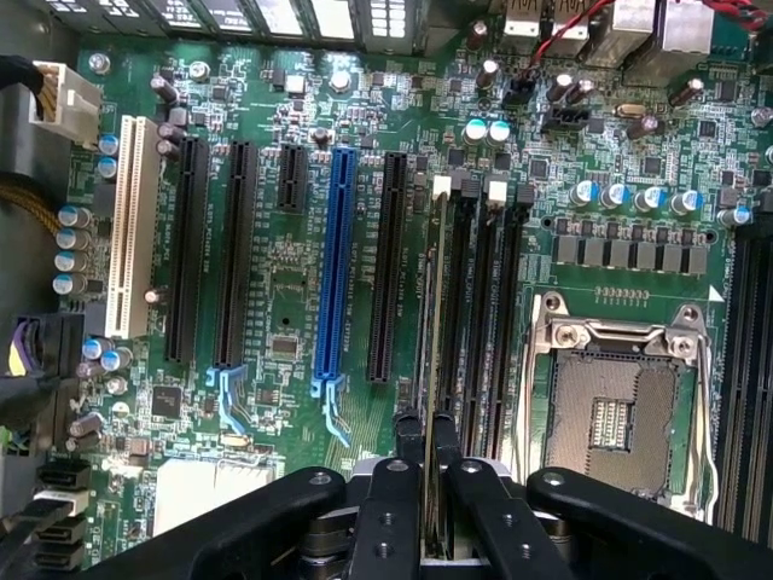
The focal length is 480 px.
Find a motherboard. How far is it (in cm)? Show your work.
Position in the image: (368, 238)
Edge pixels: (62, 301), (730, 282)
Apparent size = √((730 − 62)² + (301 − 282)²) = 668 px
Actual size ≈ 27.2 cm
Depth = focal length × actual size ÷ apparent size = 480 × 27.2 ÷ 668 = 19.5 cm
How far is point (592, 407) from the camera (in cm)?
18.9
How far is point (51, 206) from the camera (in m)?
0.188
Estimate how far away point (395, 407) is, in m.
0.193
